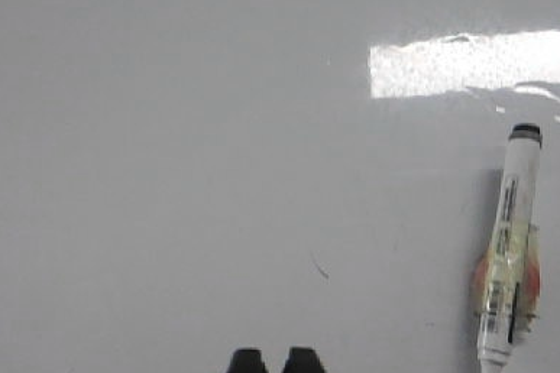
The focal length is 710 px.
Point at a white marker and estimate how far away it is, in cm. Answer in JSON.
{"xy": [507, 256], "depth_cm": 32.6}
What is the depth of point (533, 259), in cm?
33.9
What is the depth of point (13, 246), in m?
0.358
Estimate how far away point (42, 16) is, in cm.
41.3
